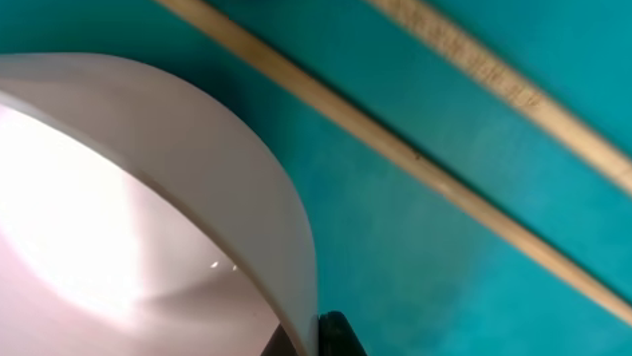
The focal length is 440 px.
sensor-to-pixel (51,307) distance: 12.9 cm.
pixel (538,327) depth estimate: 17.1 cm.
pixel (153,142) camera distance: 6.9 cm.
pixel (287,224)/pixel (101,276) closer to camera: Pixel (287,224).
